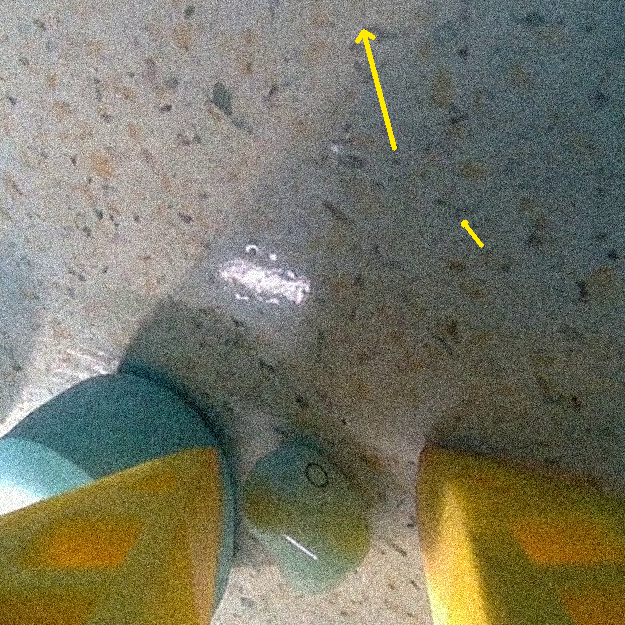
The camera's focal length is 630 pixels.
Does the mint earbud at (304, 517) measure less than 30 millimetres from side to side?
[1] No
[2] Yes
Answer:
[2]
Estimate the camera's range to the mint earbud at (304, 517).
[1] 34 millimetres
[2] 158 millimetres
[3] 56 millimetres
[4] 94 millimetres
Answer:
[4]
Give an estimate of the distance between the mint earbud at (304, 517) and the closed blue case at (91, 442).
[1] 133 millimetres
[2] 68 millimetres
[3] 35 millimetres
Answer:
[3]
